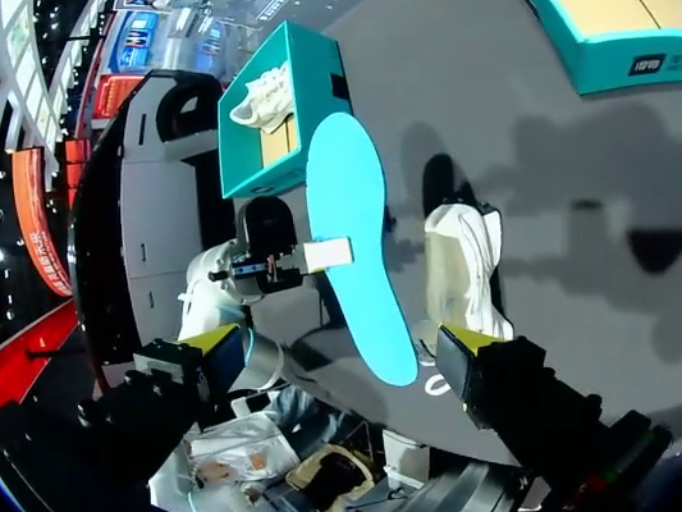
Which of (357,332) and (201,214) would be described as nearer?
(357,332)

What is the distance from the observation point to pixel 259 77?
54.3cm

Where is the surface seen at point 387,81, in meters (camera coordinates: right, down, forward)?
(0.084, -0.311, 0.409)

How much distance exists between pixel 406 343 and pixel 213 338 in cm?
16.6

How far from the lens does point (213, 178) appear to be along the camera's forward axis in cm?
243.9

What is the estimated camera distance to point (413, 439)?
50.0 cm

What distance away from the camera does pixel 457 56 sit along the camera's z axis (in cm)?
30.7

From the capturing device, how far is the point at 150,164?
1966 millimetres

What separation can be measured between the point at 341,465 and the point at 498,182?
2119 millimetres

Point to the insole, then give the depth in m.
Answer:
[355,232], 0.229 m

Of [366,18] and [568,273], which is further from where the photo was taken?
[366,18]

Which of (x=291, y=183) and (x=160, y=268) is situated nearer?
(x=291, y=183)

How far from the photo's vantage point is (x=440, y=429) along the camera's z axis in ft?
1.460

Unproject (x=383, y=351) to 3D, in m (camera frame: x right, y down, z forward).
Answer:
(0.038, 0.086, 0.231)

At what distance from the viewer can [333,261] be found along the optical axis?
23.2cm

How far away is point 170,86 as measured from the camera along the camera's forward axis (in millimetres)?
2013

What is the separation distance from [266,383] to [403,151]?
0.449m

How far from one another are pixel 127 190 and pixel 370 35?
7.999 feet
